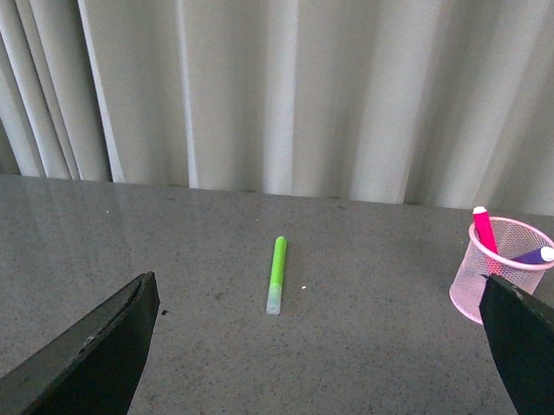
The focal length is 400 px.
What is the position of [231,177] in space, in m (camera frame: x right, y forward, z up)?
(-0.079, 0.704, 0.053)

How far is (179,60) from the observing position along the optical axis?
597 millimetres

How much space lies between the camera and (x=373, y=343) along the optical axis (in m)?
0.43

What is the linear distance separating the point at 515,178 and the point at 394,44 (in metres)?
0.33

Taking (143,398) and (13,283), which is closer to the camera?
(143,398)

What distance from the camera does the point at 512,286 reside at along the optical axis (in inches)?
3.64

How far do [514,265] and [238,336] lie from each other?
29.2 cm

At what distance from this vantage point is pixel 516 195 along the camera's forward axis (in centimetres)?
69.5

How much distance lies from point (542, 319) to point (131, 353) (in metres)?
0.09

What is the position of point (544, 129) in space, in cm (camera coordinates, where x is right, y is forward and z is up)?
(42.4, 62.8, 12.4)

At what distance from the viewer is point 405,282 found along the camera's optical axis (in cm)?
51.0

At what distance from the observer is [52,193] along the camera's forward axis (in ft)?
2.22

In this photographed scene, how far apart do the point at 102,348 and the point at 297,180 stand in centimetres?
60.7

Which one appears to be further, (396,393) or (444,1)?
(444,1)

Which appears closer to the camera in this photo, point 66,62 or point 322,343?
point 322,343

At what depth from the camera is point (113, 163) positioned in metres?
0.69

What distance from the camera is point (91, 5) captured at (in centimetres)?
53.6

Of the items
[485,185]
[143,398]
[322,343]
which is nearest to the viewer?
[143,398]

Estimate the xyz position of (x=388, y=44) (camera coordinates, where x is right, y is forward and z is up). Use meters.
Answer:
(0.155, 0.554, 0.227)

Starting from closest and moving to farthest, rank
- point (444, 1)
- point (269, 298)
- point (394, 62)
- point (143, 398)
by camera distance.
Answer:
1. point (143, 398)
2. point (269, 298)
3. point (444, 1)
4. point (394, 62)

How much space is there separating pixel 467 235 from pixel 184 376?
1.501 ft

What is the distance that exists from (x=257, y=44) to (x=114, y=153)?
0.30 m

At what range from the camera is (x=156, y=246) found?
0.56m
